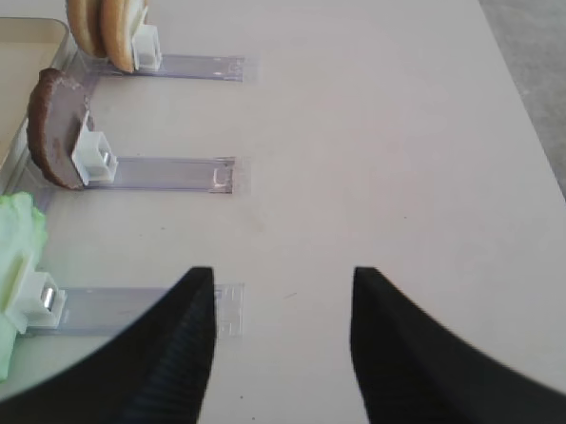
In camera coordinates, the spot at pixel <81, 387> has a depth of 6.7 centimeters.
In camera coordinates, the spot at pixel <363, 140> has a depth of 43.9 centimeters.
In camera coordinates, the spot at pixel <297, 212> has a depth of 38.7 centimeters.
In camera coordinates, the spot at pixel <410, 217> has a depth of 38.9 centimeters.
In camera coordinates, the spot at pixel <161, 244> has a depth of 36.4 centimeters.
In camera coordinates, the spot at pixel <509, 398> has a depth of 6.3 centimeters.
